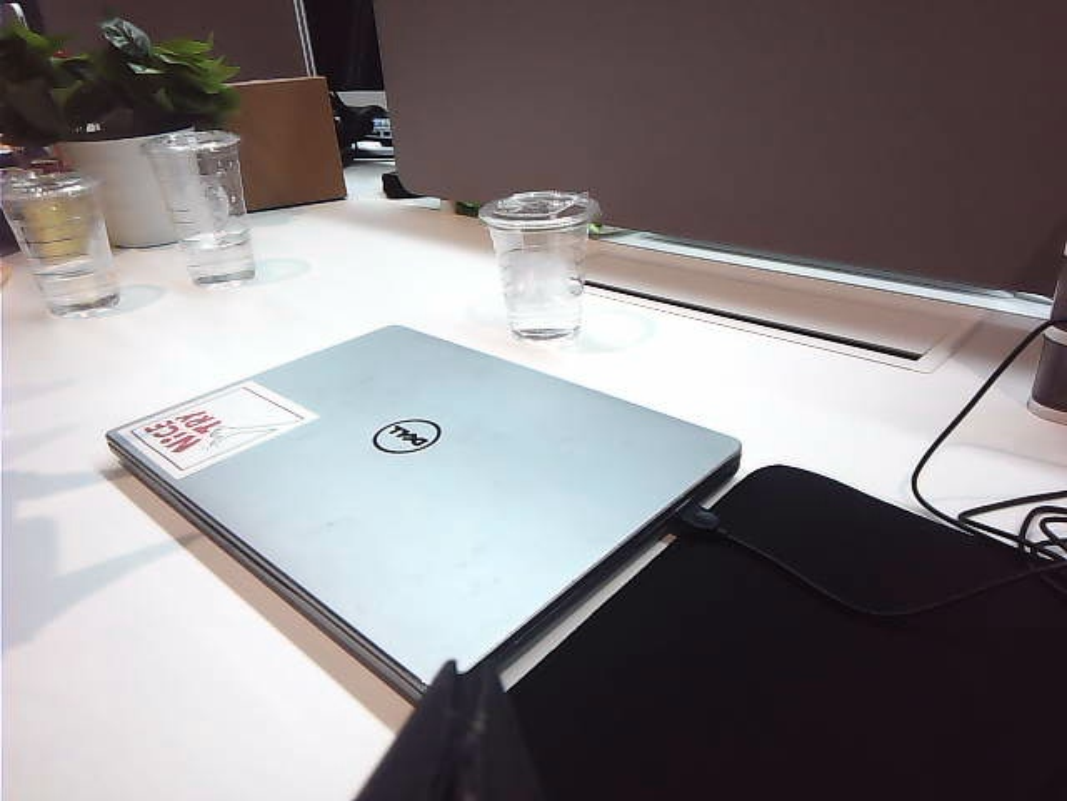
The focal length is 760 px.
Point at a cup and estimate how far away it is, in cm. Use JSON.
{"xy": [537, 267], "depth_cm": 58.2}
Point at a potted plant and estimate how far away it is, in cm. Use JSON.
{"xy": [117, 99], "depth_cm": 91.5}
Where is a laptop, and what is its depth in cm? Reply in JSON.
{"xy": [417, 484], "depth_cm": 40.6}
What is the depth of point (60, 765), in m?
0.282
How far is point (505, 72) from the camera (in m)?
0.851
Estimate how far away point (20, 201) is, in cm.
67.3
